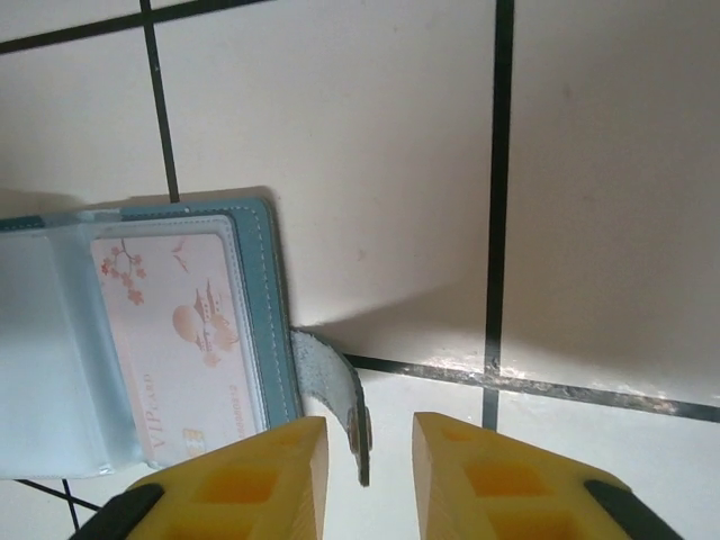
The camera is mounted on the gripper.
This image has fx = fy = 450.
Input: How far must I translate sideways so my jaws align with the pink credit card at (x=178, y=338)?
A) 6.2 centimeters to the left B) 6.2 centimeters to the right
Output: A
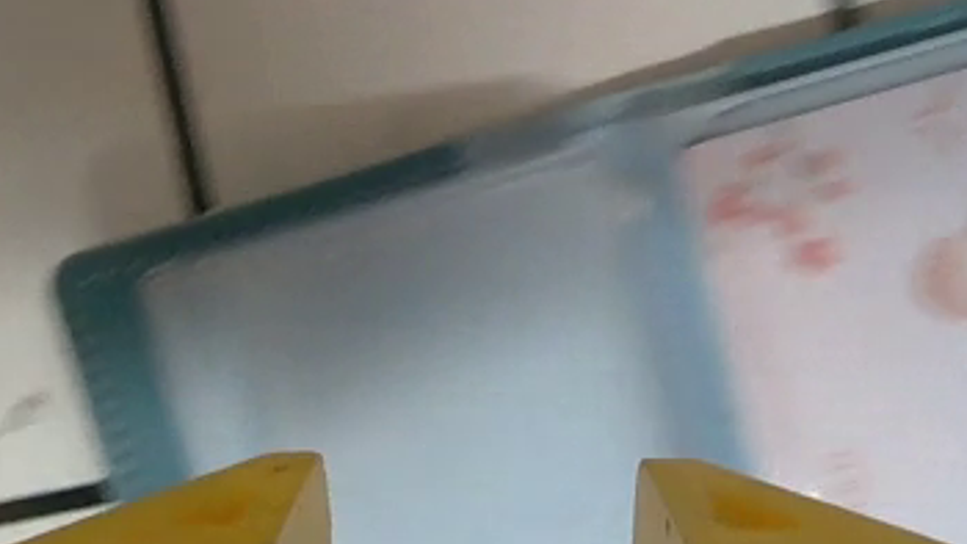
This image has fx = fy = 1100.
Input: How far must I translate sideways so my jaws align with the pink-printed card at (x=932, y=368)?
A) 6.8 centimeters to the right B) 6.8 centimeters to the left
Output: A
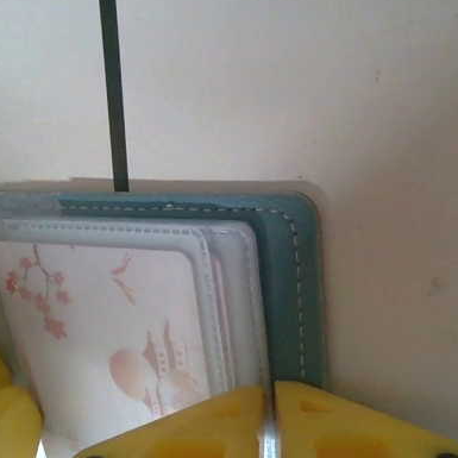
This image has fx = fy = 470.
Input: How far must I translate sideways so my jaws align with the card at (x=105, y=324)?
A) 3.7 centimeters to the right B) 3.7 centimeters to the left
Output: B
